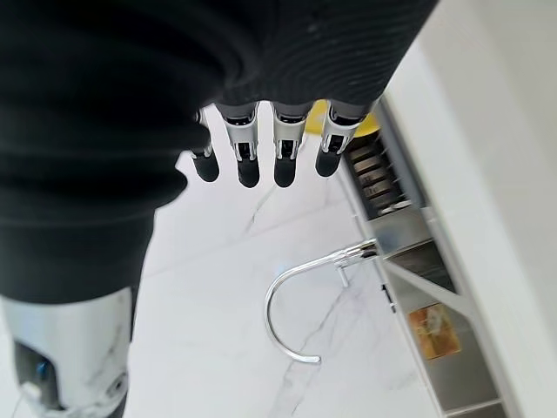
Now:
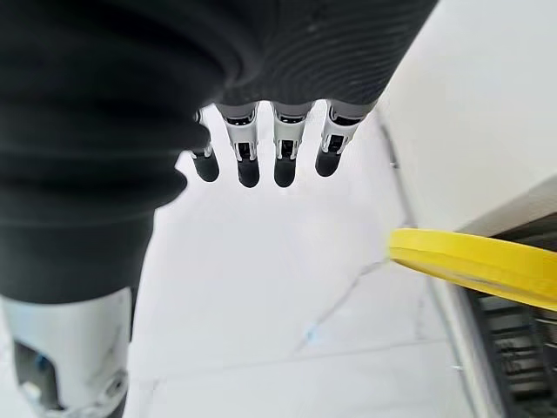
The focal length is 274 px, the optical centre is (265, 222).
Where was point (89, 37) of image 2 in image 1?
on the gripper
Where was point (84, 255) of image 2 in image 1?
on the gripper
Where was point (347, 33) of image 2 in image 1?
on the gripper
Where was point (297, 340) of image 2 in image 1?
[253, 221]
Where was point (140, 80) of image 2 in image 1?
on the gripper
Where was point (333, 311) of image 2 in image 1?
[277, 195]
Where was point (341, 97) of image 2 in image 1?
on the gripper
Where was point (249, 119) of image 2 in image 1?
on the gripper
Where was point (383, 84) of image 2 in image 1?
on the gripper
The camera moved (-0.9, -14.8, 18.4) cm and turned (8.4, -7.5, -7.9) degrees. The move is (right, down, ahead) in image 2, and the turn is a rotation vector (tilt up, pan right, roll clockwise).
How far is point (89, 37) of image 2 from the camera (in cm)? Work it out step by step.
In image 1: it moves with the camera, so can't triangulate
Depth ≈ 4.0 cm
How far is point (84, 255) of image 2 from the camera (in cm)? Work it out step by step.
In image 1: it moves with the camera, so can't triangulate
Depth ≈ 4.9 cm
